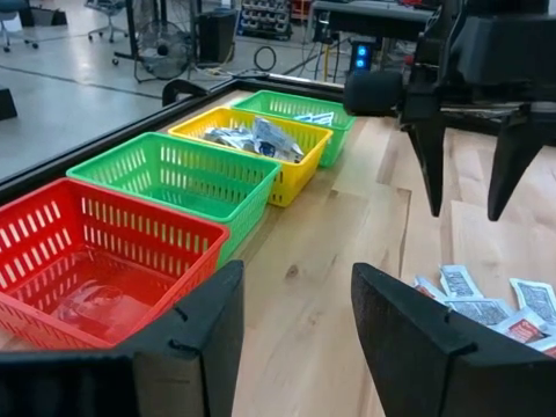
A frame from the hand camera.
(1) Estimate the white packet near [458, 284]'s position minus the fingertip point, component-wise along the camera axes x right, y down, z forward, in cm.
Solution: (15.5, 4.3, 21.4)
